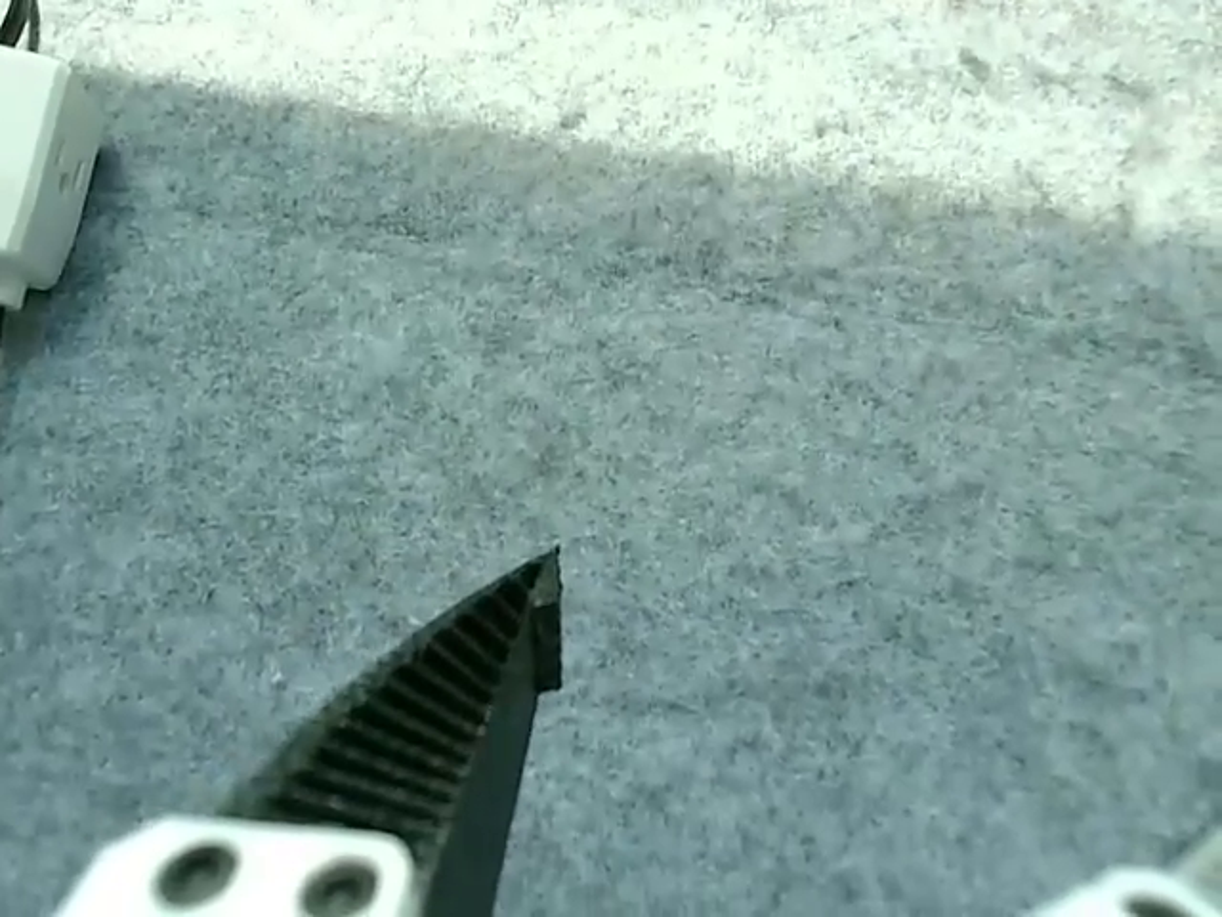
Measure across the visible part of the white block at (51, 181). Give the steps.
Physical size ~ 5.1 cm
Endpoints: (51, 58), (51, 287)
Size in pixels = 287 - 58 = 229 px
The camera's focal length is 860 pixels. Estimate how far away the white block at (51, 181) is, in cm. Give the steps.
Distance from the camera = focal length * physical size / size in pixels = 860 * 5.1 / 229 = 19.2 cm
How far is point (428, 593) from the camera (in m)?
0.177
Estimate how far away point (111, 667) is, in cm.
17.8
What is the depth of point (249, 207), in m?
0.211
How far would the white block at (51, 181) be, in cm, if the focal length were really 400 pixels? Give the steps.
Distance from the camera = focal length * physical size / size in pixels = 400 * 5.1 / 229 = 8.9 cm
